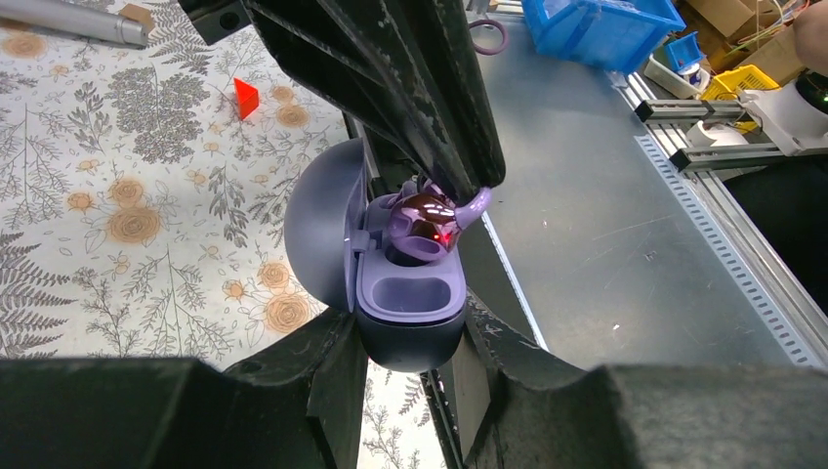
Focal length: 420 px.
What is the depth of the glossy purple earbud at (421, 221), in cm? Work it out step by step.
Actual size ≈ 2.0 cm
Edge pixels: (389, 219), (468, 225)
Size in pixels = sqrt((468 - 389)^2 + (225 - 219)^2) = 79 px
Depth = focal length * actual size / size in pixels = 420 * 2.0 / 79 = 10.6 cm
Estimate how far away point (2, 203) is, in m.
0.380
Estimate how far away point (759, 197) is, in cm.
70.7
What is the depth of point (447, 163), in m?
0.099
